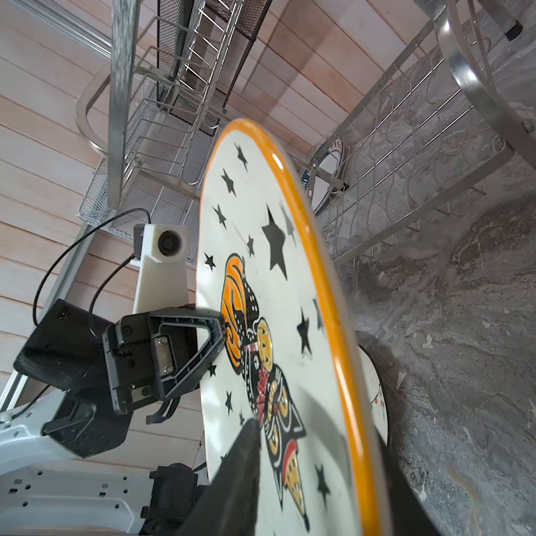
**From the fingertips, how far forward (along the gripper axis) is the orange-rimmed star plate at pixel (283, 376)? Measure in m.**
0.021 meters from the fingertips.

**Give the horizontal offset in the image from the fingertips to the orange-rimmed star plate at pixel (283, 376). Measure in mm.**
11 millimeters to the left to line up with the orange-rimmed star plate at pixel (283, 376).

